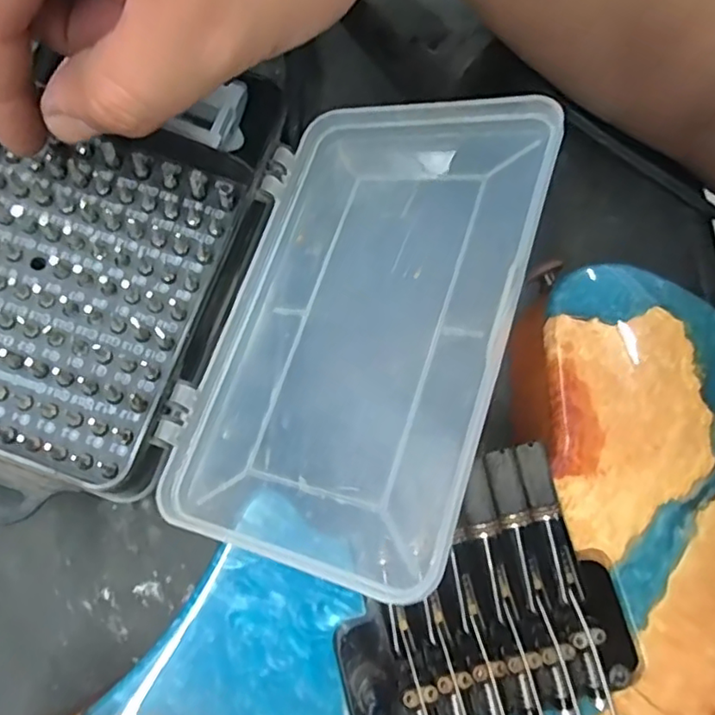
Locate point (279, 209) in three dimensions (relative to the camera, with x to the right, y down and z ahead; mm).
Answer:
(-28, -53, 211)

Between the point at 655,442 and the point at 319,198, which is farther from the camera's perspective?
the point at 319,198

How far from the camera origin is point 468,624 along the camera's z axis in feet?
0.547

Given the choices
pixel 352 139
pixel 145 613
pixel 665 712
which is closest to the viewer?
pixel 665 712

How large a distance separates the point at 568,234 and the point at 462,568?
6.20 inches

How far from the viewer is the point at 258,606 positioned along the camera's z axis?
168 mm

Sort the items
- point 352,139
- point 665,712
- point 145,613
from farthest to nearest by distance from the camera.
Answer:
point 352,139
point 145,613
point 665,712

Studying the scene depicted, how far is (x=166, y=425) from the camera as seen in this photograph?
0.178 m

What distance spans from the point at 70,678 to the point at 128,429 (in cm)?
9.6

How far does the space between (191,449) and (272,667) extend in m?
0.070

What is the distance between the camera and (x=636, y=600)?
0.602 ft

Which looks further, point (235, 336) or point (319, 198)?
point (319, 198)

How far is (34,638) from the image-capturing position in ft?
0.635

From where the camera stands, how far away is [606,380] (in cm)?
20.1

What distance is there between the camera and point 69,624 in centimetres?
19.6

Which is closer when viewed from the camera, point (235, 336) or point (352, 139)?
point (235, 336)

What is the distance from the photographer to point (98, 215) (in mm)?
197

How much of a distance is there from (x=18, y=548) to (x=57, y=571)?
1.6cm

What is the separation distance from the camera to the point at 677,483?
0.639 feet

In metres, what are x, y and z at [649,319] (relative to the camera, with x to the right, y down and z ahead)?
(0.102, -0.013, 0.210)

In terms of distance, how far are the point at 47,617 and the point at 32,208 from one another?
14.2cm

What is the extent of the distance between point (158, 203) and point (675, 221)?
0.223 meters

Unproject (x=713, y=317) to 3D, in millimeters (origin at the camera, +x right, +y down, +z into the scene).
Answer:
(128, -14, 217)
